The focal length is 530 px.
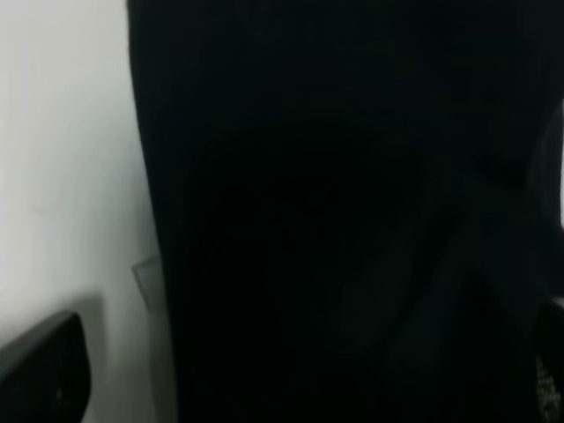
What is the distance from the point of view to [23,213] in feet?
0.41

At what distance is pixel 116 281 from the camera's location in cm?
13.9

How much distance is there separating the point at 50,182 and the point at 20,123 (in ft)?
0.05

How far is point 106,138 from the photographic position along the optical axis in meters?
0.14

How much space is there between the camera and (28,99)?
4.96 inches

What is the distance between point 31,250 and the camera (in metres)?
0.13

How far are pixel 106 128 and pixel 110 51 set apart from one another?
20mm

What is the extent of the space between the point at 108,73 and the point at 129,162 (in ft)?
0.07

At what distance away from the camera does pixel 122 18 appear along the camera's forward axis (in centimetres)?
13.9

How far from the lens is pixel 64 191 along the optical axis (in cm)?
13.1

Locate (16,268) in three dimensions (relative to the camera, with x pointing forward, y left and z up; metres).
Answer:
(0.125, 0.061, -0.014)

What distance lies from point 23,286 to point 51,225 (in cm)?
1.5

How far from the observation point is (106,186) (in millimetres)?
137

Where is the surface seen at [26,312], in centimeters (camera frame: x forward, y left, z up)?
(12.6, 5.9, -2.4)

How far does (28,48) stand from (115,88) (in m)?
0.02

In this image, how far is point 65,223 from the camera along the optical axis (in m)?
0.13

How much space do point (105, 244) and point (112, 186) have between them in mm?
15

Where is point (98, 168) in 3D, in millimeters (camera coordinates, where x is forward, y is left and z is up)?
(136, 46, 10)
